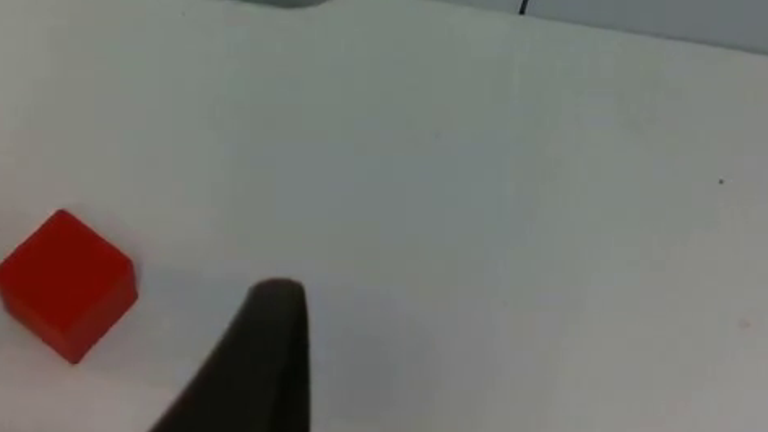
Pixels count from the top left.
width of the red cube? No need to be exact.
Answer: Close to 0.06 metres.
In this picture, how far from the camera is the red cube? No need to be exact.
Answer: It's about 0.48 metres away.
